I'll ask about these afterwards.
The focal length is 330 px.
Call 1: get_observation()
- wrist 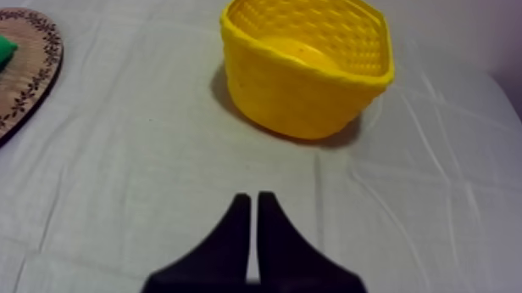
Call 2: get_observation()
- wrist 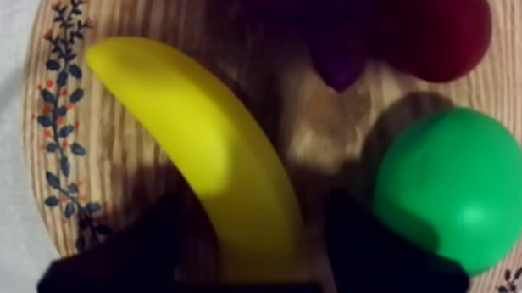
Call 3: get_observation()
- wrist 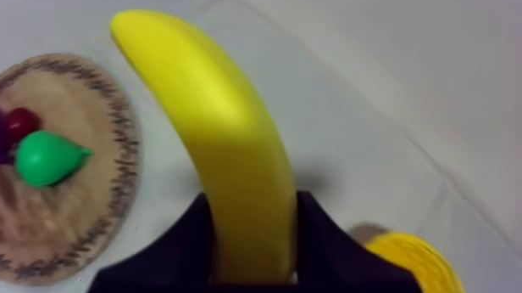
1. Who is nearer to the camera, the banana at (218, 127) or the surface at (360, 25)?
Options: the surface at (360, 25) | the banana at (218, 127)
the banana at (218, 127)
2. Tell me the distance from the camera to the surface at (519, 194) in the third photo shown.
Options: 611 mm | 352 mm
352 mm
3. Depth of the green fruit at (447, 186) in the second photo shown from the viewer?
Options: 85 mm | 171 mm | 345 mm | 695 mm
85 mm
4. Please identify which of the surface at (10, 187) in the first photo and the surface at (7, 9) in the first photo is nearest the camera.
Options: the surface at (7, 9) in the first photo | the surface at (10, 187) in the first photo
the surface at (10, 187) in the first photo
